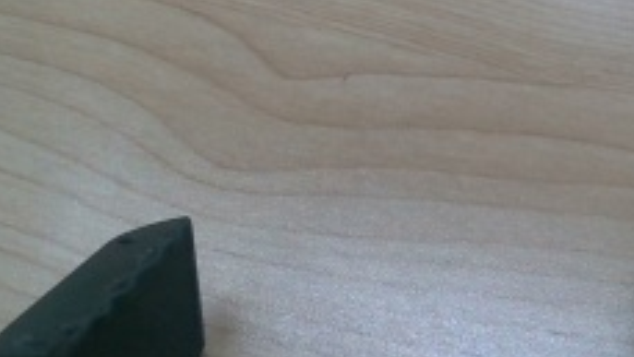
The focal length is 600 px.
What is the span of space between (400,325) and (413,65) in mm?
59

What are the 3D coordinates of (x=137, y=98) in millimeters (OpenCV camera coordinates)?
(-38, -17, 136)

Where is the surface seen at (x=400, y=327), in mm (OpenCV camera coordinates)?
(15, 26, 103)

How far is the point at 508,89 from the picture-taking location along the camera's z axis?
12.7 centimetres

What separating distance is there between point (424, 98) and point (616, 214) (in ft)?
0.15

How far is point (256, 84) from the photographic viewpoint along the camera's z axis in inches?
5.30

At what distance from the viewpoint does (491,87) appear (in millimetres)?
127

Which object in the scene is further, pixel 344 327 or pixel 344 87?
pixel 344 87

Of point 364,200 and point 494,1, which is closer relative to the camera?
point 364,200

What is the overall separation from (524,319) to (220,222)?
5.9cm

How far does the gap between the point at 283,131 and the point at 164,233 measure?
0.155ft

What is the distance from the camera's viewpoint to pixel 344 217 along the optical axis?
0.379ft

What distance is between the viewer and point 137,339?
73mm

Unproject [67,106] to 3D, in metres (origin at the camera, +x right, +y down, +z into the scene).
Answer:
(-0.052, -0.015, 0.137)

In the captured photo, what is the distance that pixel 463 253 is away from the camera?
0.357 feet

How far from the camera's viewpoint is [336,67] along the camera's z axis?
135mm

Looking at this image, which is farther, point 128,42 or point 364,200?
point 128,42

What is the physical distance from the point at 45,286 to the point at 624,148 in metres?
0.11

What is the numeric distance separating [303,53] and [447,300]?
0.07 m

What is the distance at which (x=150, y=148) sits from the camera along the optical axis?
129 millimetres

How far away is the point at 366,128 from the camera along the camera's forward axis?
125 millimetres
